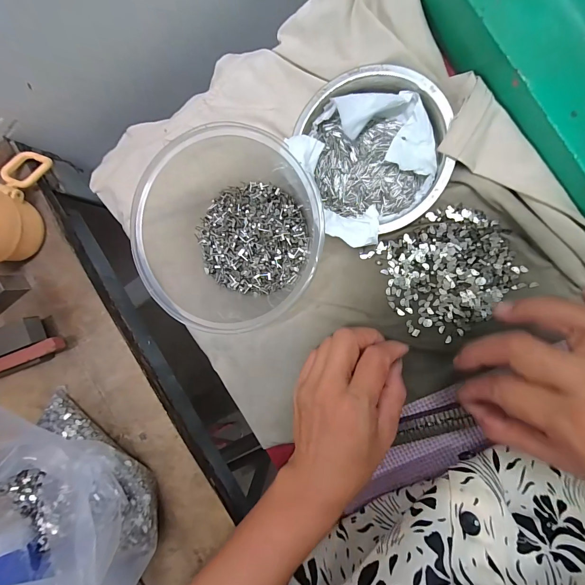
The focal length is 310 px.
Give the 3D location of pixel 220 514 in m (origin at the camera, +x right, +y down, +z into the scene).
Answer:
(-0.065, 0.200, 0.281)

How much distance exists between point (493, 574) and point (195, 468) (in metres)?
0.23

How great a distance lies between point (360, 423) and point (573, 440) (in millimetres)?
108

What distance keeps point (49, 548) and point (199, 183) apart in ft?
1.16

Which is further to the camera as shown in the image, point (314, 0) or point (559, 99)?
point (314, 0)

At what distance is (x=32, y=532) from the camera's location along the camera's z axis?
0.28 metres

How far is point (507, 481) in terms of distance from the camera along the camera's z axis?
0.22 metres

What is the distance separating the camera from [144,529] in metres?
0.27

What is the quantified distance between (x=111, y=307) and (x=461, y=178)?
32.3cm

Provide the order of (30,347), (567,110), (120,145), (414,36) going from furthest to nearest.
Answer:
(120,145) → (30,347) → (414,36) → (567,110)

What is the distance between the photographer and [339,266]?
0.889ft

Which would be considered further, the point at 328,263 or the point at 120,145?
the point at 120,145

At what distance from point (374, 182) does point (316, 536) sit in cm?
27.1

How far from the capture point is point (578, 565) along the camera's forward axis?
0.593ft

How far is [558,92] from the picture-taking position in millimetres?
191

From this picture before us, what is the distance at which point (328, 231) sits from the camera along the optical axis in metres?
0.24

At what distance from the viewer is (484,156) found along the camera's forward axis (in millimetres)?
223

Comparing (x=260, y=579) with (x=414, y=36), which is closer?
(x=260, y=579)

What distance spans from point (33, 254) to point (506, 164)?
0.41 metres

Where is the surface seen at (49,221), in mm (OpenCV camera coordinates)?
(-230, -68, 295)

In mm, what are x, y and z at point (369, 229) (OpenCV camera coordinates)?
(60, -49, 242)

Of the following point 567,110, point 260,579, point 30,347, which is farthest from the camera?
point 30,347

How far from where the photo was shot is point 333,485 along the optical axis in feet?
0.68
